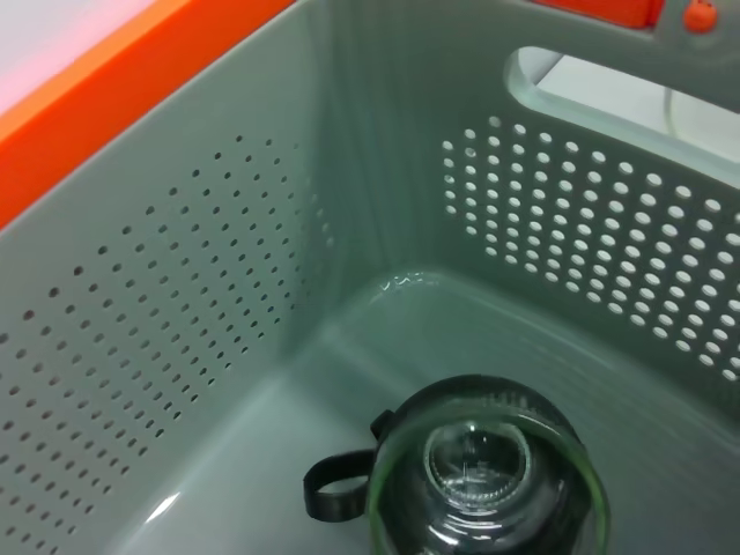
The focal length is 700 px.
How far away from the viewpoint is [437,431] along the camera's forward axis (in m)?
0.24

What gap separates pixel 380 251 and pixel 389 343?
4.6 cm

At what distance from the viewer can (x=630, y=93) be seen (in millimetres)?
394

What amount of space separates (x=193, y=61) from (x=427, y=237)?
6.11 inches

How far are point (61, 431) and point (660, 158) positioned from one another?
0.751ft

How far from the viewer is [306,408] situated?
0.34 meters

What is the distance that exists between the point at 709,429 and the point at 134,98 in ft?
0.85

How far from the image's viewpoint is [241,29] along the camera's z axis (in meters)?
0.23

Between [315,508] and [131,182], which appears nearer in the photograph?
[131,182]

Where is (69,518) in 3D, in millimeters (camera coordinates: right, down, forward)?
(-119, 96, 289)

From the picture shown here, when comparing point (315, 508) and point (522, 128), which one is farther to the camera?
point (315, 508)

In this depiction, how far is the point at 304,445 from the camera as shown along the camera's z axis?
1.077 ft

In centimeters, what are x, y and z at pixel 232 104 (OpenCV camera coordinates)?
(-4.4, -6.1, 24.1)

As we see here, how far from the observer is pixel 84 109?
0.667ft

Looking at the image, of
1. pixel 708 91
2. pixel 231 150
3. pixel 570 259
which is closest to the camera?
pixel 708 91

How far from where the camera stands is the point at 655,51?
0.20m

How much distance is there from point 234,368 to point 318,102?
128 millimetres

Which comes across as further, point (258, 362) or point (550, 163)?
point (258, 362)

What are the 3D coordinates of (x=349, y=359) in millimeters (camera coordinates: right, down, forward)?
(-7, 38, 349)

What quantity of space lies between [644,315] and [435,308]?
101mm

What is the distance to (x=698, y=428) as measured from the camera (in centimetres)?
30.1

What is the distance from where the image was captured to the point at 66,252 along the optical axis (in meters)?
0.22

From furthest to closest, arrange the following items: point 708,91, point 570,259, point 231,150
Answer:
1. point 570,259
2. point 231,150
3. point 708,91
